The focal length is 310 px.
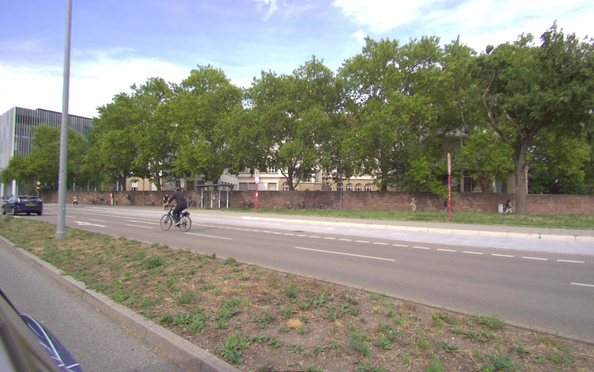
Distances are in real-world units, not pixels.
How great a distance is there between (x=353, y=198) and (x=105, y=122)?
110ft

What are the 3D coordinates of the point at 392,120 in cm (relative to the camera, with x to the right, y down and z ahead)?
(938, -588, 2881)

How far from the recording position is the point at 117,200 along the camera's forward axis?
4916cm

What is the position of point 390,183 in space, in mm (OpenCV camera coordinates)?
(11737, -97, 36893)

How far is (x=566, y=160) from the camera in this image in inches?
1206

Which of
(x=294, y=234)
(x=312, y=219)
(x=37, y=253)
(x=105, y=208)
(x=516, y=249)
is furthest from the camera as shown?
(x=105, y=208)

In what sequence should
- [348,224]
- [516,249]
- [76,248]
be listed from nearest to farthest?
[76,248] < [516,249] < [348,224]

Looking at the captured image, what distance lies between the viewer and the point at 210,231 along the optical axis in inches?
596

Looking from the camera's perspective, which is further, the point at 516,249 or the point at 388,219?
the point at 388,219

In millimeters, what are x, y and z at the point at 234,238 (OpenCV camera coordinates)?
(-2247, 2018, 12048)

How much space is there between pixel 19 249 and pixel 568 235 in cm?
1762

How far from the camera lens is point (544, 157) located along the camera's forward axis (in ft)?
104

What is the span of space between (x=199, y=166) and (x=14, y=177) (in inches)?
1848

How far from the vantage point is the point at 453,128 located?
3867cm

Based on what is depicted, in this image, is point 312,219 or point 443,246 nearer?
point 443,246

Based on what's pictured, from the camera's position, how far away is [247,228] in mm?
17465

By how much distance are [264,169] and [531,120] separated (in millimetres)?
32040

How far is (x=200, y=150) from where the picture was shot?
33410 mm

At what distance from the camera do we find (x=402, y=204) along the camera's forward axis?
35144 mm

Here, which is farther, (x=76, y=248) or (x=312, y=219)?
(x=312, y=219)

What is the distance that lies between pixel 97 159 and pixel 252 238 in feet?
128

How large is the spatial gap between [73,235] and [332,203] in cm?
2885

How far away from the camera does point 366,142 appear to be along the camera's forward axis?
112 ft
